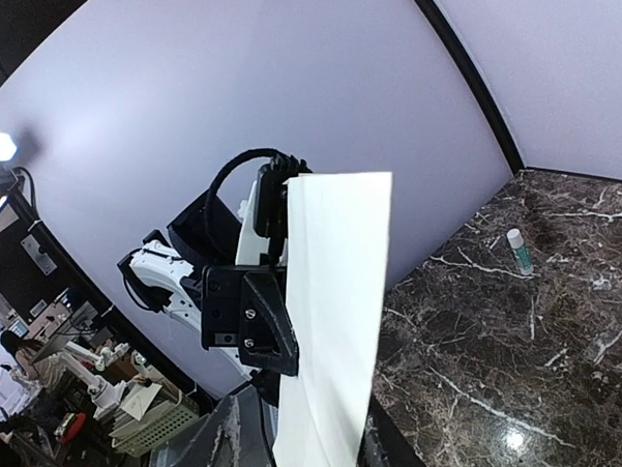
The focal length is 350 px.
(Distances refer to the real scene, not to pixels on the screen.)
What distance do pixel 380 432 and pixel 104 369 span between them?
4.456 ft

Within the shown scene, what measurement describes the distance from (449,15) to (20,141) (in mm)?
1019

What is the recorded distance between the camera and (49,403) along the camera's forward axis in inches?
91.16

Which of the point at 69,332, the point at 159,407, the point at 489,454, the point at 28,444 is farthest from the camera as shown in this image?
the point at 28,444

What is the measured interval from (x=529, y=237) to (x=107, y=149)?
861 mm

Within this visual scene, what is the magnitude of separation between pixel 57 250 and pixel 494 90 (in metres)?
1.076

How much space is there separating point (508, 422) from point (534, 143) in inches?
25.92

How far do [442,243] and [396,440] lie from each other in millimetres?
832

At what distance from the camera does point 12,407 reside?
2.275m

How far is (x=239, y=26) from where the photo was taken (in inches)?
24.97

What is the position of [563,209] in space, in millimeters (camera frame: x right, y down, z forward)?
(507, -46, 589)

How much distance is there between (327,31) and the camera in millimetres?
676

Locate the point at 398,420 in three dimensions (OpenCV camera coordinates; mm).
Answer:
(137, 287, 483)

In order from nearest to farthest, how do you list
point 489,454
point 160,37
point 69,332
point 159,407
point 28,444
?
point 489,454 < point 160,37 < point 159,407 < point 69,332 < point 28,444

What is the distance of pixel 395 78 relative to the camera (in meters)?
0.733

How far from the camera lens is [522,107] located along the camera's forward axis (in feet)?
2.282

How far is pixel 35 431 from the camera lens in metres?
2.286

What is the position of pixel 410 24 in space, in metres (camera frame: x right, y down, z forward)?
(0.237, -0.488, 0.713)

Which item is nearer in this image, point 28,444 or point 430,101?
point 430,101

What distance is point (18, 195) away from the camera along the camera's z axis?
0.580 m

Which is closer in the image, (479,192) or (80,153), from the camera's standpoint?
(80,153)

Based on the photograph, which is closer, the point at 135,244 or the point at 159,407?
the point at 135,244

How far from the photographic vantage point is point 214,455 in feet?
0.217
